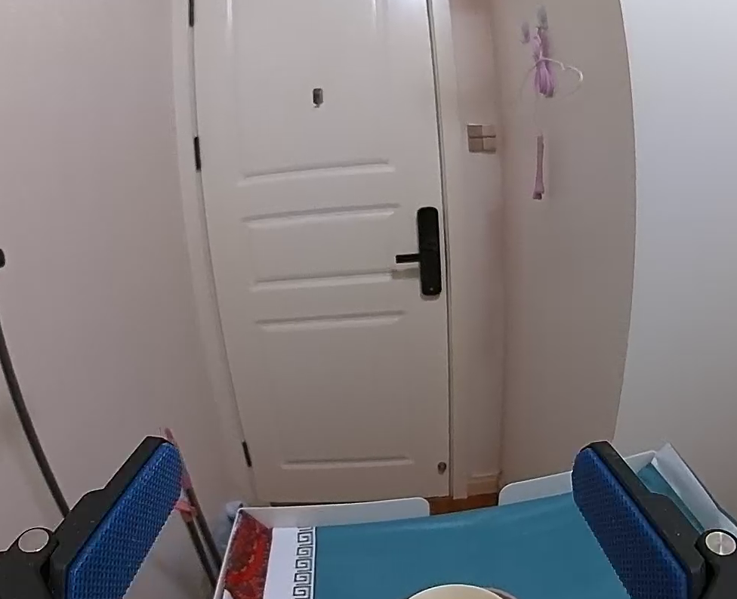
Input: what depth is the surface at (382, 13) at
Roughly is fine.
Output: Approx. 128 cm
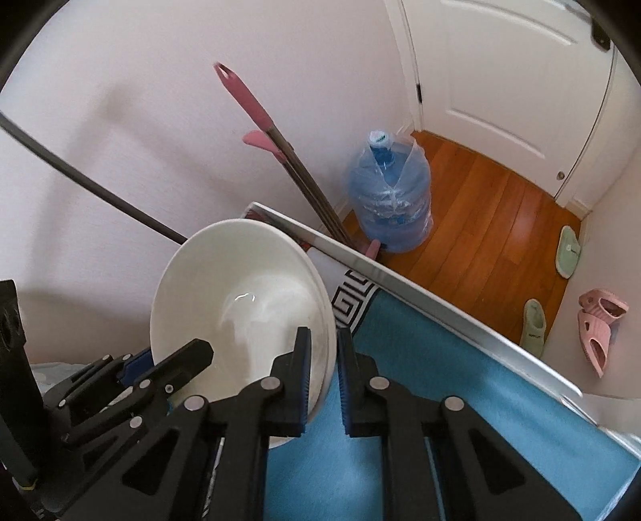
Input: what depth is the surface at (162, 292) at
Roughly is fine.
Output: Approx. 13 cm
